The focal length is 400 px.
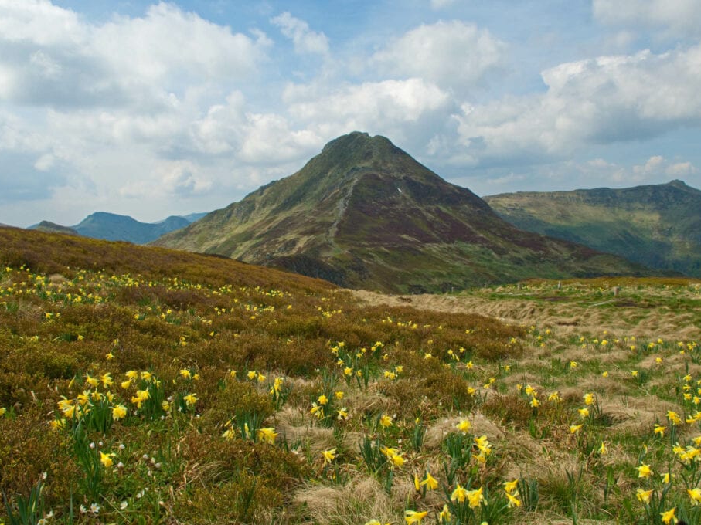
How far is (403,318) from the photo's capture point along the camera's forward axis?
1569cm

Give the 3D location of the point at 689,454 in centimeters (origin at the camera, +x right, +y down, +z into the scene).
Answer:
(293, 166, 331)

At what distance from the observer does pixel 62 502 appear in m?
3.03

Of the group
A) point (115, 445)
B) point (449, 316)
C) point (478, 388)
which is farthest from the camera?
point (449, 316)

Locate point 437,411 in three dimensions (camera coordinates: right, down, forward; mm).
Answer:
(1157, 1992, 5218)

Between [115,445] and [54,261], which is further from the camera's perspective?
[54,261]

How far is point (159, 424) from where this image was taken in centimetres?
437

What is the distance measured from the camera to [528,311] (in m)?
24.5

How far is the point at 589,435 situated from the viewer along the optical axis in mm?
4554

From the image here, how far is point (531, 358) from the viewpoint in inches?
409

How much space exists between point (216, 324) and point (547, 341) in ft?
34.3

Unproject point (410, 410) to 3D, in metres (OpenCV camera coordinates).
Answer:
(0.83, 2.03, 5.38)

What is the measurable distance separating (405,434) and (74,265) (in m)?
20.0

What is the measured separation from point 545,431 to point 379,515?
2.59 m

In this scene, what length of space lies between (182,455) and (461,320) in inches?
542

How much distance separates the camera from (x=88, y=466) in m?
3.20

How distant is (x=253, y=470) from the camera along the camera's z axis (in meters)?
3.49

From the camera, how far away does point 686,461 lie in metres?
3.77

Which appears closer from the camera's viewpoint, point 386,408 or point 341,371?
point 386,408

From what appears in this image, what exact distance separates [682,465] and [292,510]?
11.7 feet

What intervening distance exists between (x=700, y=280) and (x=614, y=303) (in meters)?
73.4

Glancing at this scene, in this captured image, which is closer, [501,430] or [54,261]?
[501,430]

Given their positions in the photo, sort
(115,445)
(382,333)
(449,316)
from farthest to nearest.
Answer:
(449,316) > (382,333) > (115,445)
